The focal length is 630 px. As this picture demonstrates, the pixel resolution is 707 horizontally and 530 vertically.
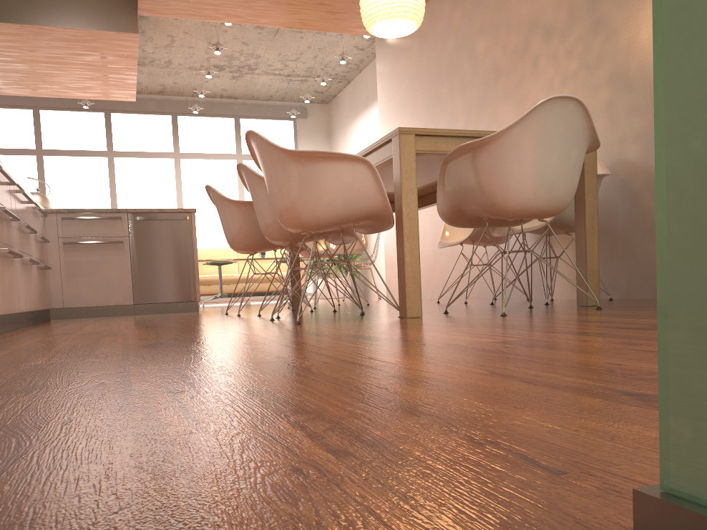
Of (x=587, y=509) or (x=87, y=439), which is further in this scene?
(x=87, y=439)

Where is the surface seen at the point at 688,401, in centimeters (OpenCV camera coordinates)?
(16, 7, 30)

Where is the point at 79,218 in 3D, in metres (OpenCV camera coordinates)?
(-2.23, -0.37, 5.17)

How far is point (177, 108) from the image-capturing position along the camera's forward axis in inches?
414

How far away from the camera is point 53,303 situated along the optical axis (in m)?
5.11

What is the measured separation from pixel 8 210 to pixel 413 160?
6.77 feet

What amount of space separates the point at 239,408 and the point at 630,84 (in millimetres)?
3754

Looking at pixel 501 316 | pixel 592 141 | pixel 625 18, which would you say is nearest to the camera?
pixel 501 316

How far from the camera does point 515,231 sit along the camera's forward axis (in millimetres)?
3730

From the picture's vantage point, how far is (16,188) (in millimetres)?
3848

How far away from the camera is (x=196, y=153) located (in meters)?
10.6

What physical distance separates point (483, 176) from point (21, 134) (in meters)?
9.13

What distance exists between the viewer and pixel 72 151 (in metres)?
9.98

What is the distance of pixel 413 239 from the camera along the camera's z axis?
2.74m

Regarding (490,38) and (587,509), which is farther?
(490,38)

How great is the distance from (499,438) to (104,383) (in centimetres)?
74

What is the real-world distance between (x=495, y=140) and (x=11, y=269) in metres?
2.63

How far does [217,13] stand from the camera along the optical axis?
245 inches

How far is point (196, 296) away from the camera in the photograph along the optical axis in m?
5.83

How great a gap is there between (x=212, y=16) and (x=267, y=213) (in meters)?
3.59

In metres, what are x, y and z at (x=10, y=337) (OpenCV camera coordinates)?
(-1.48, 0.31, 2.69)

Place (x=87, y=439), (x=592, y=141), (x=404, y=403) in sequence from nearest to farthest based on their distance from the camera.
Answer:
(x=87, y=439) < (x=404, y=403) < (x=592, y=141)

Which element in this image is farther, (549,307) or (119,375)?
(549,307)
